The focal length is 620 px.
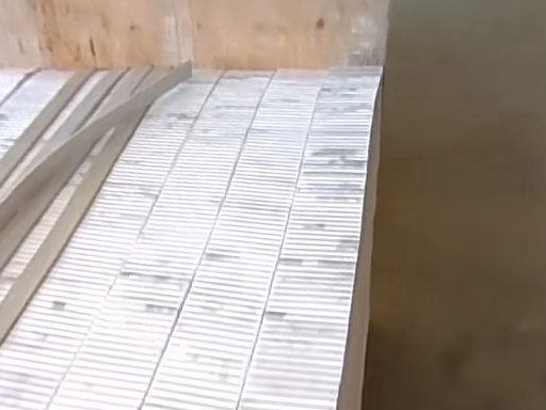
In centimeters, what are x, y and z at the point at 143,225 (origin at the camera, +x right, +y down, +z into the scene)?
(-19.2, 3.1, 90.5)

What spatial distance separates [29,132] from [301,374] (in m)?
0.743

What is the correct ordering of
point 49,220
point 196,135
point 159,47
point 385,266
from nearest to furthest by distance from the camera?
point 49,220
point 196,135
point 159,47
point 385,266

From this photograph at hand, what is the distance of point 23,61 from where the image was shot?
4.488 feet

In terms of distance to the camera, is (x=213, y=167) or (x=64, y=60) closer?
(x=213, y=167)

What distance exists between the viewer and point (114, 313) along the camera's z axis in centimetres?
77.4

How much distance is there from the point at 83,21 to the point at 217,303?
2.640 feet

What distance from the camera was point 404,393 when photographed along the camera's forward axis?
1549 millimetres

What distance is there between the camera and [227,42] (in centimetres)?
126.3

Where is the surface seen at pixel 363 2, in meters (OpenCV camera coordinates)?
(0.168, -0.377, 1.181)

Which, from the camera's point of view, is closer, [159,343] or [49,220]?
[159,343]

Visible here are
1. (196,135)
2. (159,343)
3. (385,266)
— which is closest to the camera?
(159,343)

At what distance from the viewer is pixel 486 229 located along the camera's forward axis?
2022 mm

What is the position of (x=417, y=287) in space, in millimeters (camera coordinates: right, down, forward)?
(474, 272, 2038)

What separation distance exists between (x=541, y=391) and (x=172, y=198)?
1.238m

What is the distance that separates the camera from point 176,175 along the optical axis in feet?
3.269

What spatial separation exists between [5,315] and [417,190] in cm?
175.0

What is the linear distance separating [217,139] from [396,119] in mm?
1560

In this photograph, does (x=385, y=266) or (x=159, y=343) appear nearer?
(x=159, y=343)

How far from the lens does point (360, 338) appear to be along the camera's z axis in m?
1.421

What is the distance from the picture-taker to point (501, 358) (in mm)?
1804

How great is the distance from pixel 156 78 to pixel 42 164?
33.4cm

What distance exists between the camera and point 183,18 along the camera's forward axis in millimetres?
1253
